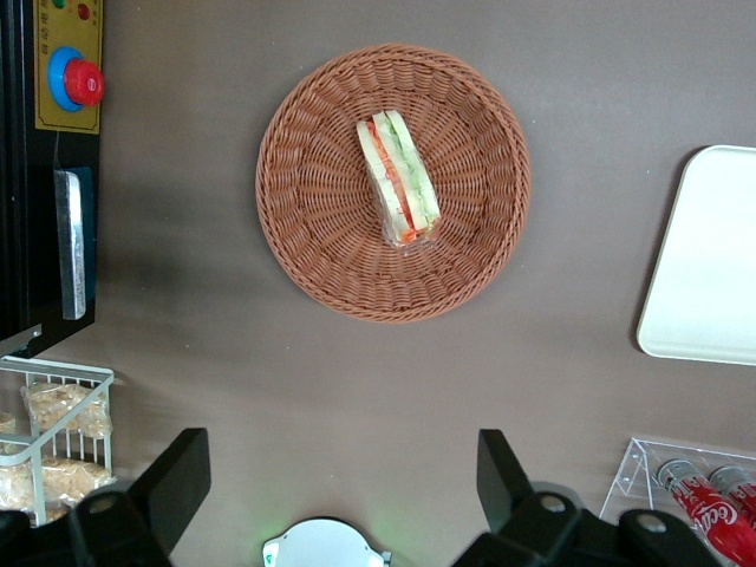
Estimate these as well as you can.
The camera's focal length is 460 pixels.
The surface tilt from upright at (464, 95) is 30 deg.
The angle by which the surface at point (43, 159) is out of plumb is 0 deg.
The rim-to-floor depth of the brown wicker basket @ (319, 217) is 4.7 cm.
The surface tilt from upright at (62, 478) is 83 deg.
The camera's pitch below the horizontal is 72 deg.
